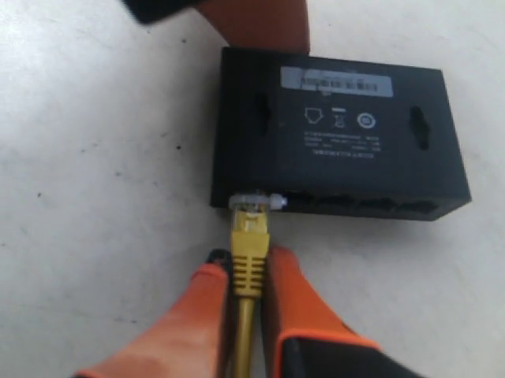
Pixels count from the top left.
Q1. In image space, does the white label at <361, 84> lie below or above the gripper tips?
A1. The white label at <361, 84> appears above the gripper tips in the photo.

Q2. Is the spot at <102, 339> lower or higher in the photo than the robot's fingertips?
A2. The spot at <102, 339> is lower in the photo.

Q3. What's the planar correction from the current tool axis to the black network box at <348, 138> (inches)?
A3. Shift 1.2 in right and 1.5 in up.

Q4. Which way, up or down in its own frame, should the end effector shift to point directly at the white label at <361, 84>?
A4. The gripper should go up.

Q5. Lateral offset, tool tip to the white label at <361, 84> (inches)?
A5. Close to 1.5 in right.

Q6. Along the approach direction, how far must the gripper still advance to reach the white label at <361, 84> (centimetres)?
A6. Around 3.1 cm to go.

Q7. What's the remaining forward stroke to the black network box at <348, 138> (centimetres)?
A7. Approx. 1.8 cm.

